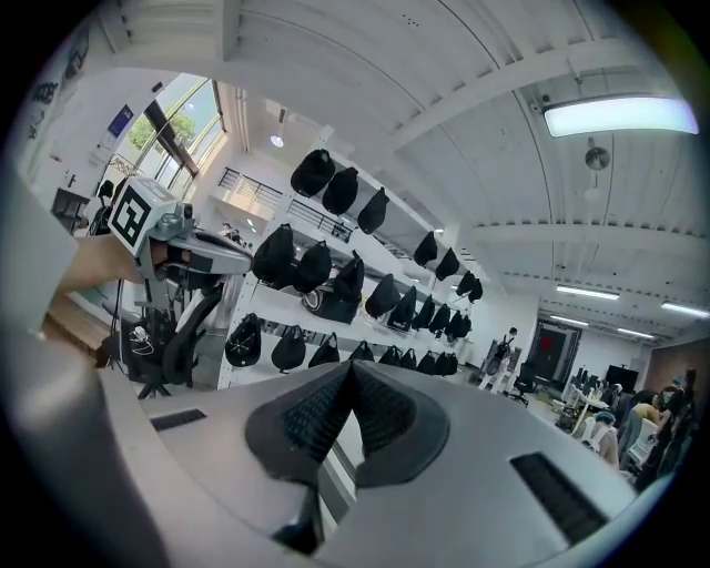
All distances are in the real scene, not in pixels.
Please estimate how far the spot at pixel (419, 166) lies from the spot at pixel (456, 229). 1.06 m
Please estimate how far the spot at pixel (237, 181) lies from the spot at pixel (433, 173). 7.05 m
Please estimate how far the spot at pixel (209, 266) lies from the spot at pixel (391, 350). 1.12 m
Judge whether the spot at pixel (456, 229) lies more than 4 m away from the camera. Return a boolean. False
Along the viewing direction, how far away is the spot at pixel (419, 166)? 1.79 m
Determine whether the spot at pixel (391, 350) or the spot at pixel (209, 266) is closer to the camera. The spot at pixel (209, 266)
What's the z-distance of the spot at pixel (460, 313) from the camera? 1.49 m
